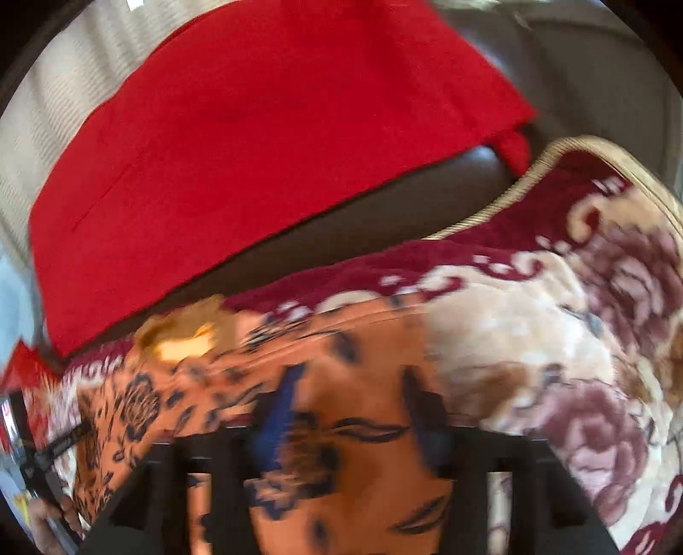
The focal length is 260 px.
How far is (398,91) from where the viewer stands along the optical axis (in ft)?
0.79

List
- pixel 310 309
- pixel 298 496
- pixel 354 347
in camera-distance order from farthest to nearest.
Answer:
pixel 310 309
pixel 354 347
pixel 298 496

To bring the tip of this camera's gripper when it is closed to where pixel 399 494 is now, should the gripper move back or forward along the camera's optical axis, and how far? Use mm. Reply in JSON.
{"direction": "back", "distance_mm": 32}

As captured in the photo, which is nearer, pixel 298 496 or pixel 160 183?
pixel 298 496

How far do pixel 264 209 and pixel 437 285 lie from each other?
0.21 meters

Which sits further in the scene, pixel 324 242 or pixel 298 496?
pixel 324 242

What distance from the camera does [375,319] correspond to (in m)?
0.16

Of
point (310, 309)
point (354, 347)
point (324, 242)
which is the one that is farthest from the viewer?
point (324, 242)

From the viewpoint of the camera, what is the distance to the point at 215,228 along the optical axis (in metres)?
0.30

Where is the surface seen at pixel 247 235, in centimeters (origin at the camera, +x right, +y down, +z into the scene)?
(-11.9, -7.8, 30.1)

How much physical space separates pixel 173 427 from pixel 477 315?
248mm

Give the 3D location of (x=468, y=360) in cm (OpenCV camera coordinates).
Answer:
(8.9, 4.5, 17.0)

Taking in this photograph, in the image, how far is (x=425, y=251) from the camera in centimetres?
26.0

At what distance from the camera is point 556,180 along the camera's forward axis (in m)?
0.21

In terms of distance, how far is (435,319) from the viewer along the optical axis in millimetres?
202

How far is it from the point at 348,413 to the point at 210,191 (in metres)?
0.31

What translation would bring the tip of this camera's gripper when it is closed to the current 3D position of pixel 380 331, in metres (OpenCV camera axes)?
(0.020, -0.017, 0.026)

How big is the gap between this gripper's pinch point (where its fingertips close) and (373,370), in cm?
2.1

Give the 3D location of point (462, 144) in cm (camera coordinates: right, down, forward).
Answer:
(14.3, -18.7, 25.6)

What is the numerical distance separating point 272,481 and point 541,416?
6.75 inches

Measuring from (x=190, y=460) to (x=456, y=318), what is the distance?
0.649ft

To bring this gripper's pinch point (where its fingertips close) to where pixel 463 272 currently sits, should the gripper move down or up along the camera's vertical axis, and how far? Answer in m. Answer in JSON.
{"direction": "up", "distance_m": 0.061}

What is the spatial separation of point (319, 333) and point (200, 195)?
0.872 feet

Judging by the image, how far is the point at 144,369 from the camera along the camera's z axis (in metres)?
0.20

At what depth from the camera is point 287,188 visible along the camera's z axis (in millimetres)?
285

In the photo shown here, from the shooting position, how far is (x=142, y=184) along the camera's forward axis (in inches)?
11.42

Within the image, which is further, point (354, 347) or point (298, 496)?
point (354, 347)
